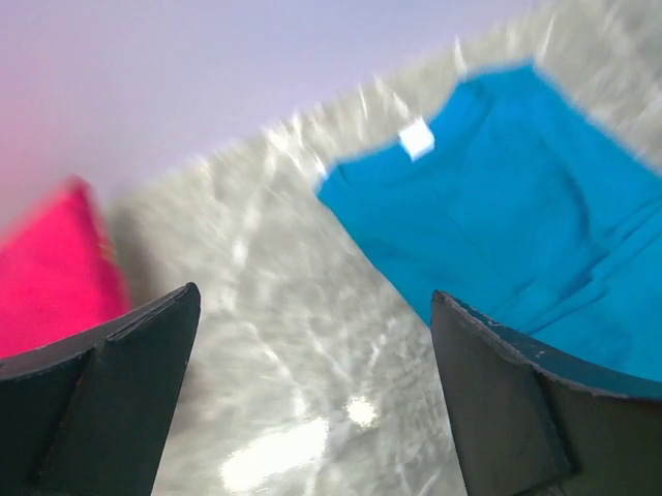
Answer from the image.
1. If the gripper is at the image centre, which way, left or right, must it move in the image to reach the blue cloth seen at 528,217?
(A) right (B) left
(A) right
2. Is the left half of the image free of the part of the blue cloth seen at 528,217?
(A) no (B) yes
(B) yes
